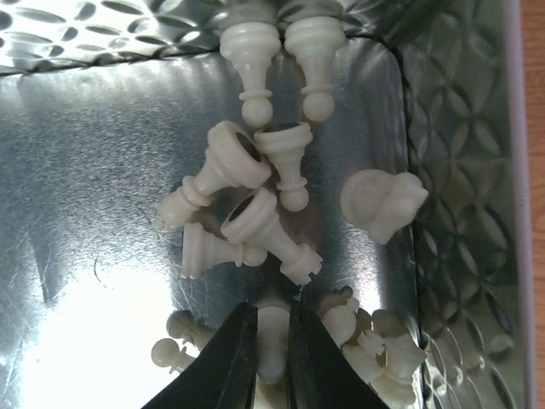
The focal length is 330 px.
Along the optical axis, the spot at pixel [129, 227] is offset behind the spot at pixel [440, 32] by 1.2 inches.
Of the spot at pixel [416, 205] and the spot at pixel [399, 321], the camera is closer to the spot at pixel [416, 205].
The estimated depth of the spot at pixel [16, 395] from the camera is 4.2 inches.
